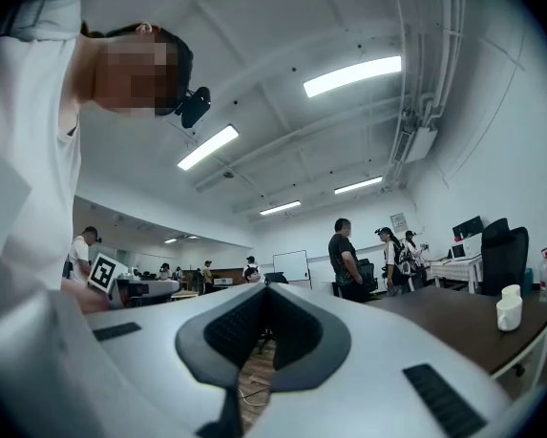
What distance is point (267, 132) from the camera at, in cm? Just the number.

260.1

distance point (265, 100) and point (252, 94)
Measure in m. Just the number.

0.248

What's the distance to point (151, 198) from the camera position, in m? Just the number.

2.602

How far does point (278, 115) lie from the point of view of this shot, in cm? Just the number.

222.2

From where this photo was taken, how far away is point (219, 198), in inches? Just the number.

177.6

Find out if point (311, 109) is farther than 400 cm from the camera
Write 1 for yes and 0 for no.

0

